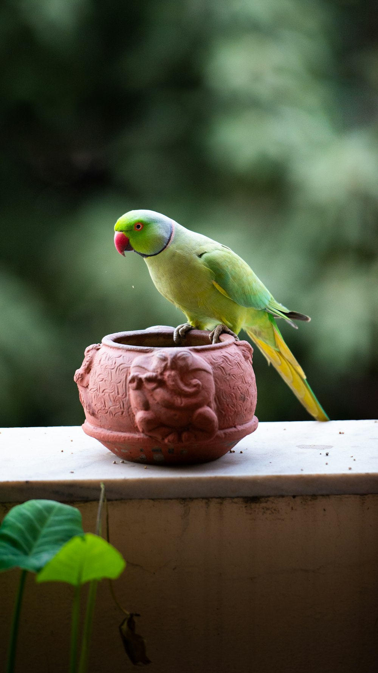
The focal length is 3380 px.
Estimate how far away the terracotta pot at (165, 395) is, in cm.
357.1
